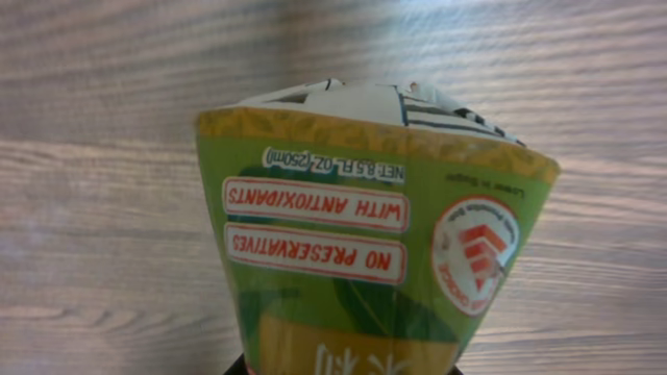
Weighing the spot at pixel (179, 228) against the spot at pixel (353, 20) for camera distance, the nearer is the spot at pixel (353, 20).
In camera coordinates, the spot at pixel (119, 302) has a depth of 11.8 inches.
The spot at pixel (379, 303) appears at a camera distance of 2.4 inches.
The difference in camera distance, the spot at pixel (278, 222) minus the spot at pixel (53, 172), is -7.1 inches.
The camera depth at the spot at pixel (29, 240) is 10.7 inches.
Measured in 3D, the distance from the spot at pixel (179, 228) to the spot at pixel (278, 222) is 9.0 inches.
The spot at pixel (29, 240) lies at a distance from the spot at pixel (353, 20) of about 11.9 inches.
